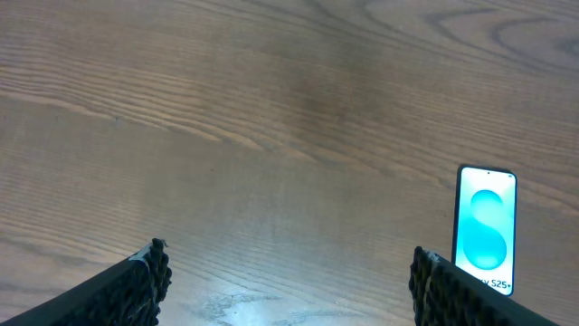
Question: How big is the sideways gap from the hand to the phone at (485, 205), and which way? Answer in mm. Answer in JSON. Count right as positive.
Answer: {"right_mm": 252}

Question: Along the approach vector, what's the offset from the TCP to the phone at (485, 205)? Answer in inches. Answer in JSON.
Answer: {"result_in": 9.8}

